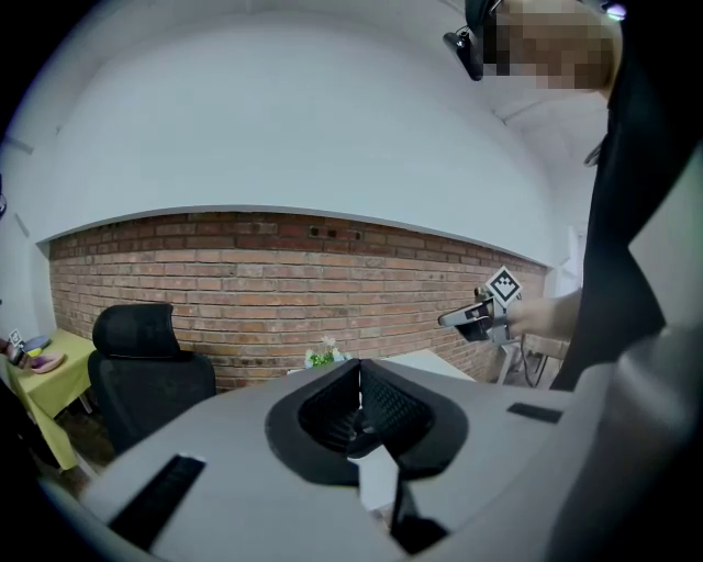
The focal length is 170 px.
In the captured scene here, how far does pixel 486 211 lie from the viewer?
2.731 ft

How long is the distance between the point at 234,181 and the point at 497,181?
1542mm

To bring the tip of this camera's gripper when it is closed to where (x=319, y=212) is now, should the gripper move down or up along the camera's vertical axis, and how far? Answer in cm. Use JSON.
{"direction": "up", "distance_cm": 30.2}

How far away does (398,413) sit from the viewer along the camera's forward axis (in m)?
0.067

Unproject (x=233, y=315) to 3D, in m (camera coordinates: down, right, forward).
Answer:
(0.153, -0.519, 0.609)

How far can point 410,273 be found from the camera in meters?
0.855

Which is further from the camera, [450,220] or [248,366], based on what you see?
[450,220]

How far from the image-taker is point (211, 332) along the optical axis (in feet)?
1.902

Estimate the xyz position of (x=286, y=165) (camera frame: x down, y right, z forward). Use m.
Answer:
(-0.402, -0.239, 0.486)

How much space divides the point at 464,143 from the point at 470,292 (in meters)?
0.999

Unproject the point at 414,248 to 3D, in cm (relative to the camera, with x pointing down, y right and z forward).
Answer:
(-16.9, 32.2, 84.9)

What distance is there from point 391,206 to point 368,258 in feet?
0.844

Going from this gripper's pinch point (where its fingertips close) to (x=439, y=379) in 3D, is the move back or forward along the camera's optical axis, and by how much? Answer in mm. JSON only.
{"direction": "back", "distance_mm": 36}

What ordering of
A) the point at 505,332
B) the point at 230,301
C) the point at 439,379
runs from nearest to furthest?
the point at 439,379 < the point at 505,332 < the point at 230,301

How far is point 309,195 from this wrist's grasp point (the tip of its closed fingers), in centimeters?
56.5

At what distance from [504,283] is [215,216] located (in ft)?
3.190

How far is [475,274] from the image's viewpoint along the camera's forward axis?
3.407 ft

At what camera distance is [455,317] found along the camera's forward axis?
32.9 centimetres

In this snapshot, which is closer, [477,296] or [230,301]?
[477,296]

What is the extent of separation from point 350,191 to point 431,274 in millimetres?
637

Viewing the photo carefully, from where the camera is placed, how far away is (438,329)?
3.178ft

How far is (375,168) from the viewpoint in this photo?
0.586 meters

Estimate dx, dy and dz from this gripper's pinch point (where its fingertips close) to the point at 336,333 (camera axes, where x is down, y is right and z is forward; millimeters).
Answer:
(199, -93, 650)

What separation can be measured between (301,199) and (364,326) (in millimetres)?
625

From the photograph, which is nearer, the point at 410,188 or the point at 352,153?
the point at 352,153

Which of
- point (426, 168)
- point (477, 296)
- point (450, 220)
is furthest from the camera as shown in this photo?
point (450, 220)

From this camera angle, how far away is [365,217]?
62.5cm
